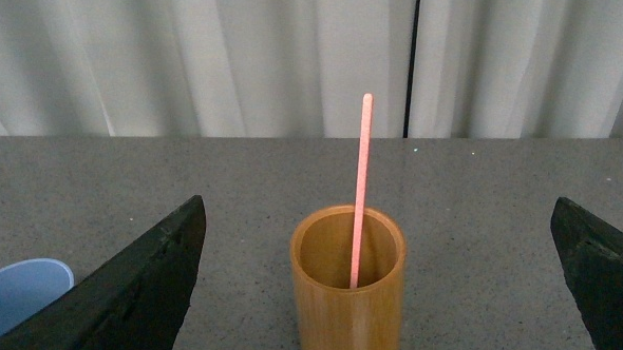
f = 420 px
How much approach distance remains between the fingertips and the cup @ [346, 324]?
0.090 m

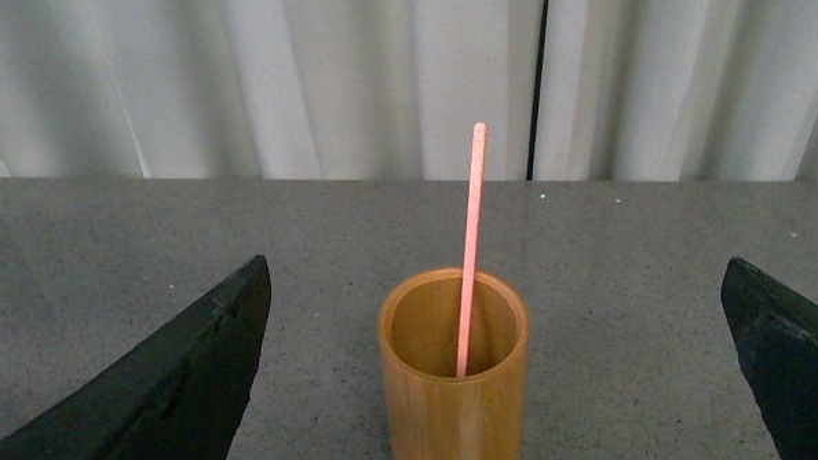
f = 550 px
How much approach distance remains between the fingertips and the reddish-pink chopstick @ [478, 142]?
0.194 m

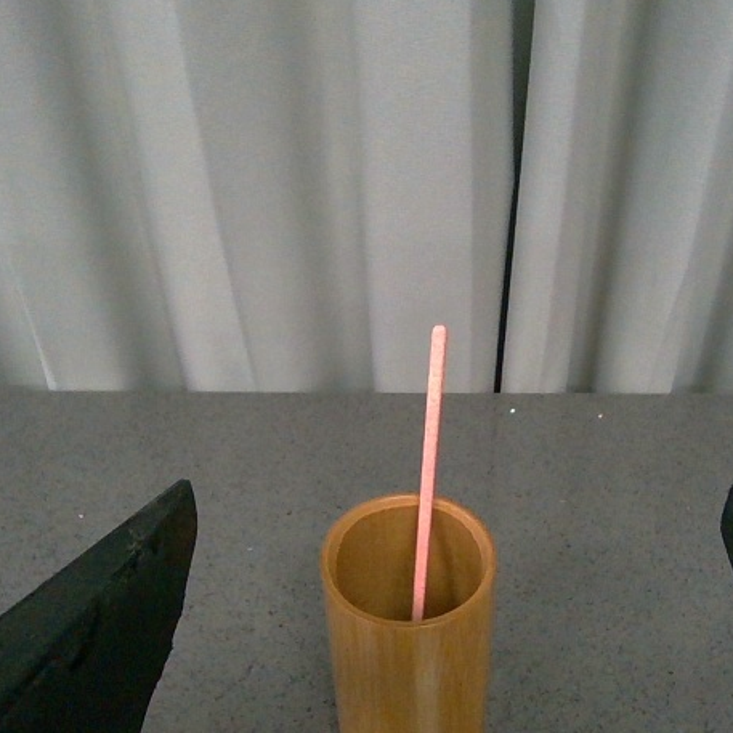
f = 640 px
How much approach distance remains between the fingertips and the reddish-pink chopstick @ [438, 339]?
0.197 m

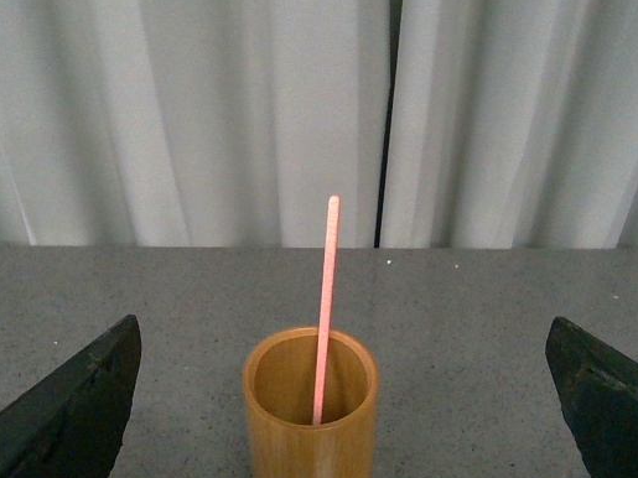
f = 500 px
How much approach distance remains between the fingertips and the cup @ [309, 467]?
0.089 m

